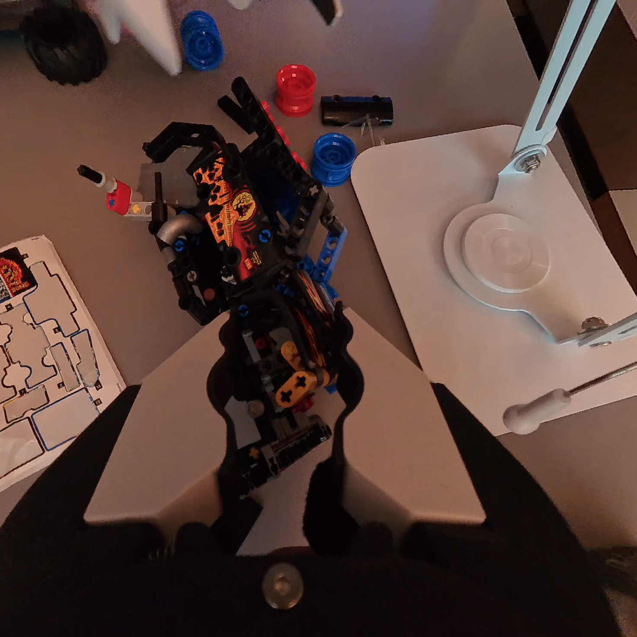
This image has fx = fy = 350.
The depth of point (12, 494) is 6.6 in.
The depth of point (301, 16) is 13.3 in.
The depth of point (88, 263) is 8.8 in.
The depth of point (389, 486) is 2.6 in.
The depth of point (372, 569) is 1.9 in.
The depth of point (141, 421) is 3.0 in.
